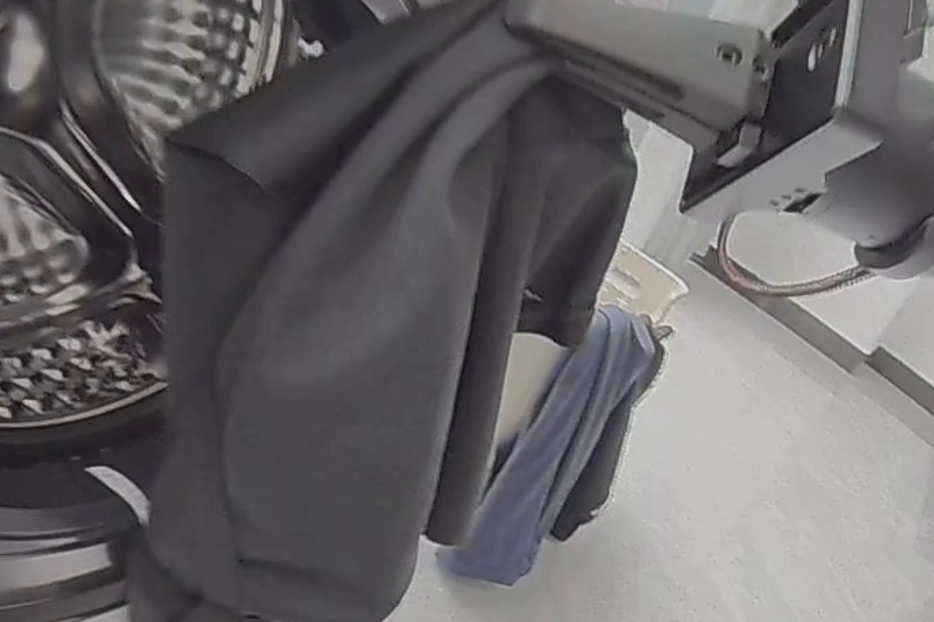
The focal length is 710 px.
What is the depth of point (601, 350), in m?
0.71
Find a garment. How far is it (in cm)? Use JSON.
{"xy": [339, 316], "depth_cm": 18.5}
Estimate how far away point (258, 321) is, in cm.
18.9
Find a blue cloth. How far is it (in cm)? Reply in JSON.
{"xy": [556, 436], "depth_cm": 74.5}
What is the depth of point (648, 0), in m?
0.37
